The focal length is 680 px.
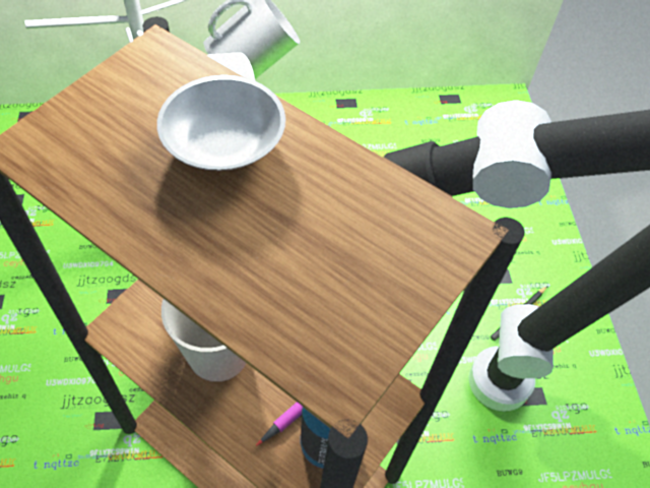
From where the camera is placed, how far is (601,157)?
0.596m

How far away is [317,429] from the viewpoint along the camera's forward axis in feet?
1.869

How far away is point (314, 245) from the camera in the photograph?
17.45 inches

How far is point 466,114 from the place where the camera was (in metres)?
1.341

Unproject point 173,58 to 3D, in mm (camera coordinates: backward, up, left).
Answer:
(-537, 148, 121)

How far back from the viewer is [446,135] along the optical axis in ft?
4.287

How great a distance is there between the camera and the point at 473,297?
515 mm

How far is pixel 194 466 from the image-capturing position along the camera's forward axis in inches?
36.61

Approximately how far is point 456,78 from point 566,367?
612mm

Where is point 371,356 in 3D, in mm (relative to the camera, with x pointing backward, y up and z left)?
(-402, -66, -27)

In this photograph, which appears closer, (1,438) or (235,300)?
(235,300)

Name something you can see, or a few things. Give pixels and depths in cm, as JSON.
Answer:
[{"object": "bowl", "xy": [220, 122], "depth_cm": 49.5}, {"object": "mug", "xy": [252, 34], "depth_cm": 90.4}]

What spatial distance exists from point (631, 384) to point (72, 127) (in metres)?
0.893

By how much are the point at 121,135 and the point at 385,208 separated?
7.81 inches

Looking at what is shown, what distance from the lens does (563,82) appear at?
2.374 metres

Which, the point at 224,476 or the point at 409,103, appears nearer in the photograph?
the point at 224,476

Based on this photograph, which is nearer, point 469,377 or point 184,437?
point 184,437

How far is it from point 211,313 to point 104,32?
0.938 meters
